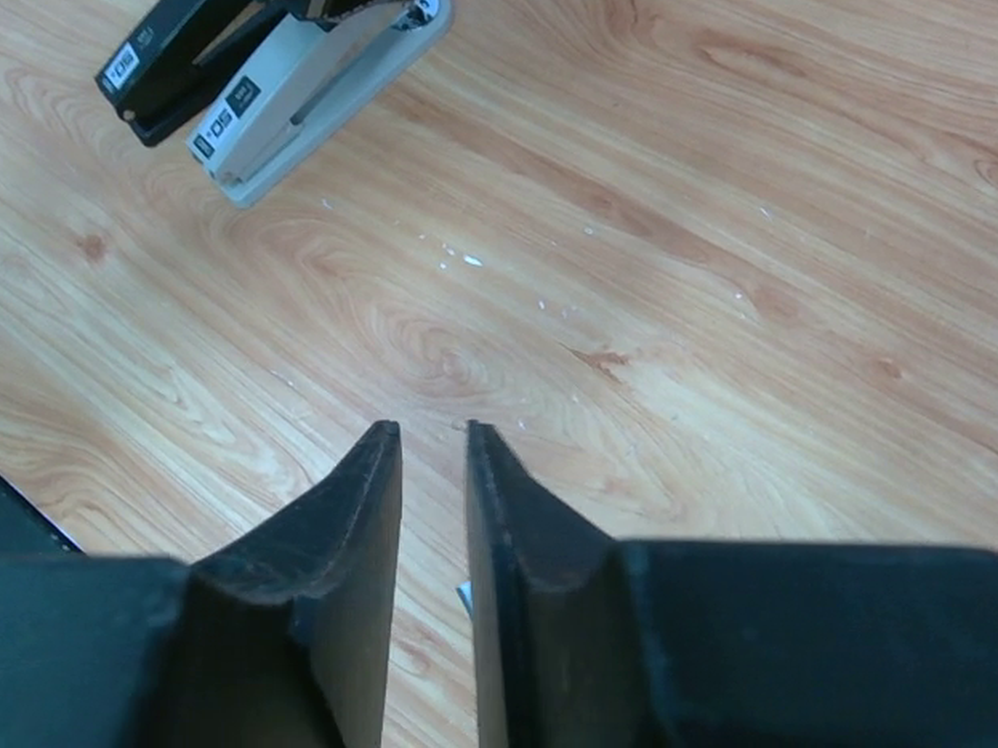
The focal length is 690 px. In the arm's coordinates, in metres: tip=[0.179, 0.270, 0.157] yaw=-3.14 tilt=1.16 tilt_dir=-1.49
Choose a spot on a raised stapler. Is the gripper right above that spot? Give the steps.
Raised stapler: at (289, 92)
Where the gripper would land: (497, 495)
Error right in the picture ≈ -0.085 m
Error up in the picture ≈ 0.177 m
Picture right, in the arm's axes = (cos(yaw), sin(yaw)) = (cos(-3.14), sin(-3.14)) = (-1.000, -0.002)
Picture up, in the arm's axes = (-sin(yaw), cos(yaw)) = (0.002, -1.000)
Move = error right * picture right + error up * picture up = -0.085 * (-1.000, -0.002) + 0.177 * (0.002, -1.000) = (0.085, -0.177) m
Goal = tip + move = (0.179, 0.270) + (0.085, -0.177) = (0.264, 0.093) m
Length of the move = sqrt(0.085^2 + (-0.177)^2) = 0.196 m
Lined up (within 0.02 m)? 0.196 >= 0.02, so no
